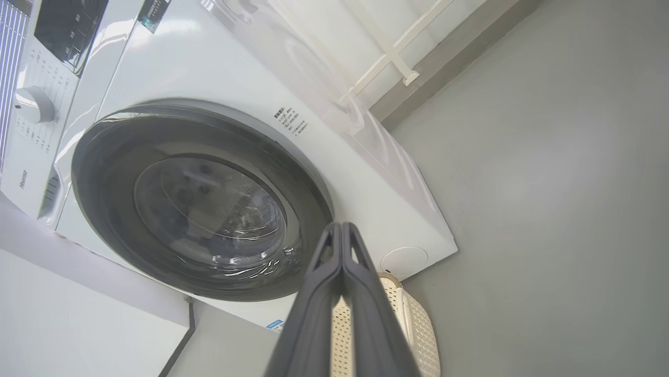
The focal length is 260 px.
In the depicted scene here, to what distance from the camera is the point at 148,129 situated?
359 millimetres

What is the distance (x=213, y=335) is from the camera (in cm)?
142.4

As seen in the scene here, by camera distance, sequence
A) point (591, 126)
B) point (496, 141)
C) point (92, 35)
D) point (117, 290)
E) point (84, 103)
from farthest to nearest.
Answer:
1. point (117, 290)
2. point (496, 141)
3. point (591, 126)
4. point (84, 103)
5. point (92, 35)

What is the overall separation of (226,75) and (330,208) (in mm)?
249

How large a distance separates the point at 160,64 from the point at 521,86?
930 mm

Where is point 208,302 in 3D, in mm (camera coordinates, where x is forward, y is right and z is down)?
(693, -339, 253)

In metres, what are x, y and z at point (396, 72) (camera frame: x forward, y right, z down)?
(1.285, 0.320, -0.689)

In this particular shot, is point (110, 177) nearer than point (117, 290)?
Yes

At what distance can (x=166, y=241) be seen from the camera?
56.7cm

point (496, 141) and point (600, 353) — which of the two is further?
point (496, 141)

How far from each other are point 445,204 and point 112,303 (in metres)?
1.928

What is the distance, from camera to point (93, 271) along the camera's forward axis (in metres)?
1.596

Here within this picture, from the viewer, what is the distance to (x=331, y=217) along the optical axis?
17.75 inches

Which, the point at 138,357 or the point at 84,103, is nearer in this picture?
the point at 84,103

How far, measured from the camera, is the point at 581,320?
0.377 m

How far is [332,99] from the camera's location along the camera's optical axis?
0.532 m

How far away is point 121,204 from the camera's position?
18.53 inches

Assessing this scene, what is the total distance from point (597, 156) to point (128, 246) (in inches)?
38.32

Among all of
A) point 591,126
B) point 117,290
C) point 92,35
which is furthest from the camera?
point 117,290

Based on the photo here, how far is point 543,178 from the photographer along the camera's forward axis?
0.553 meters

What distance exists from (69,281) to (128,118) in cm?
171.2

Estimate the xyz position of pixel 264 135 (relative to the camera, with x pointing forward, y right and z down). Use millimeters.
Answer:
(368, -99, -105)

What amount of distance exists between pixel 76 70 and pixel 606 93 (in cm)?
100.7
